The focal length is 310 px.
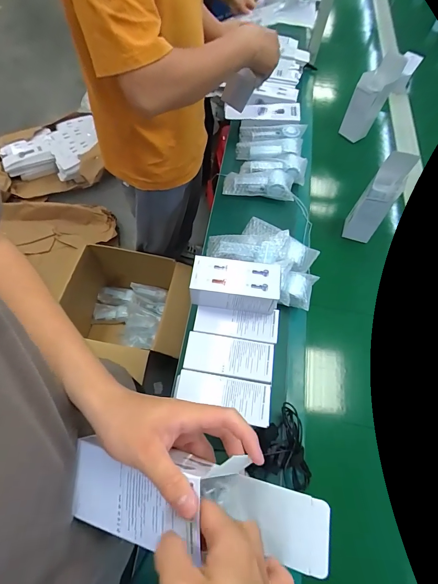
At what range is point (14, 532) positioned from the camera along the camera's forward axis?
0.214m

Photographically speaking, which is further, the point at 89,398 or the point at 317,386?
the point at 317,386

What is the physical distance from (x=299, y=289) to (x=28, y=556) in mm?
659

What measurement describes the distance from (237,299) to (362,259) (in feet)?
2.162

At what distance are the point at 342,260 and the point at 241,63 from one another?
70.2 centimetres

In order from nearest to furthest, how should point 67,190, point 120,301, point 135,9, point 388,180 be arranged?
point 135,9 < point 388,180 < point 120,301 < point 67,190

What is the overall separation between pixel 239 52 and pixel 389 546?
1.087 meters

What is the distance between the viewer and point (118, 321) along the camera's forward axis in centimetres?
150.1

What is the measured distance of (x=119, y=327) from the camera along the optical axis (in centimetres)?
149.4

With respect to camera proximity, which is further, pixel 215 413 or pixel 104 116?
pixel 104 116

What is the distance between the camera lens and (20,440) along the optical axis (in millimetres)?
224

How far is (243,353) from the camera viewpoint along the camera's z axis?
578 millimetres

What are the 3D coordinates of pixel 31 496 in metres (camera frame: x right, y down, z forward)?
(-0.142, 0.155, 0.233)

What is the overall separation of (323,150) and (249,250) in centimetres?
71.9

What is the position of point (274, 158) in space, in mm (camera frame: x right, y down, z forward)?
(179, -430, 988)

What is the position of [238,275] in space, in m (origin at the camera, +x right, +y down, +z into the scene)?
(0.036, -0.031, 0.571)

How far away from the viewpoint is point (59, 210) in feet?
5.979

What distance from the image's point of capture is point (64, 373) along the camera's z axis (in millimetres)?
301

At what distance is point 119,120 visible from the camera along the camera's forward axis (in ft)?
2.341

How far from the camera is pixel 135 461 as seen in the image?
10.23 inches

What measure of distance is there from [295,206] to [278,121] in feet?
1.071

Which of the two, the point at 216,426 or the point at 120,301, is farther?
the point at 120,301

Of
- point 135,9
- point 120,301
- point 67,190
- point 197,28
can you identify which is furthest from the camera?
point 67,190
